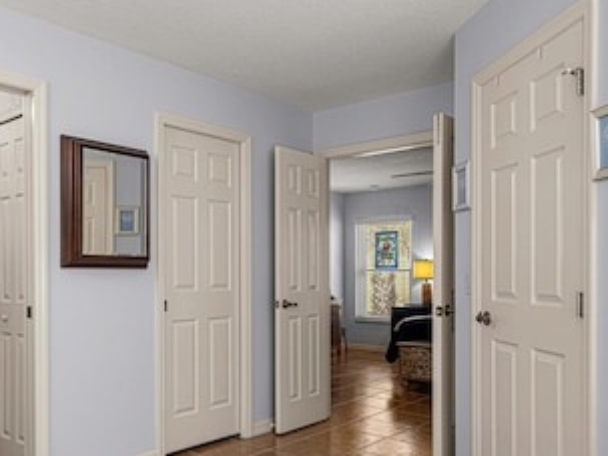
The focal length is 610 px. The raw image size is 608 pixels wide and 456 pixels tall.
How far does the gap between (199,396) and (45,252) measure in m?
1.57

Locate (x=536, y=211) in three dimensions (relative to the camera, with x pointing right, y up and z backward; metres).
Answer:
(0.96, 0.06, -2.80)

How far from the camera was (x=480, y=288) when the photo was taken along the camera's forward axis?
328 centimetres

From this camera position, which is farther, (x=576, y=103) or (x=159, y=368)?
(x=159, y=368)

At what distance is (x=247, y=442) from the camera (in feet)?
14.0

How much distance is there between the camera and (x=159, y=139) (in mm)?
3814

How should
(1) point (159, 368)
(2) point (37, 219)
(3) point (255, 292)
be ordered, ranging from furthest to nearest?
(3) point (255, 292) > (1) point (159, 368) > (2) point (37, 219)

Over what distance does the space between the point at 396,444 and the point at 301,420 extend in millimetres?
742

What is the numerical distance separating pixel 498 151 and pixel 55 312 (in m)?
2.39

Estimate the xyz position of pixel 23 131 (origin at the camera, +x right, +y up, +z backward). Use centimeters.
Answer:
(-158, 55, -326)

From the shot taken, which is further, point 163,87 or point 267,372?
point 267,372

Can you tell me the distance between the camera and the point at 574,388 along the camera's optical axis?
2.51 metres

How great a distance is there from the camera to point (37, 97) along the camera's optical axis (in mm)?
3096

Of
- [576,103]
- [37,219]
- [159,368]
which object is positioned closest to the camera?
[576,103]

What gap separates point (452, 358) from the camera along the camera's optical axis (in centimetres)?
383

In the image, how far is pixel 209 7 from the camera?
3132mm

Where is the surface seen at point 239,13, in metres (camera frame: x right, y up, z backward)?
(-0.35, 1.11, -3.23)

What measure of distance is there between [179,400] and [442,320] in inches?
67.7

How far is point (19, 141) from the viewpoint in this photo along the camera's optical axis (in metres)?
3.40

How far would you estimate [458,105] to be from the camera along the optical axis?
3599 millimetres

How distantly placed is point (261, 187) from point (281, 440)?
6.14ft

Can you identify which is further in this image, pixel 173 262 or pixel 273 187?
pixel 273 187

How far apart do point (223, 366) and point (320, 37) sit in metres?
2.26
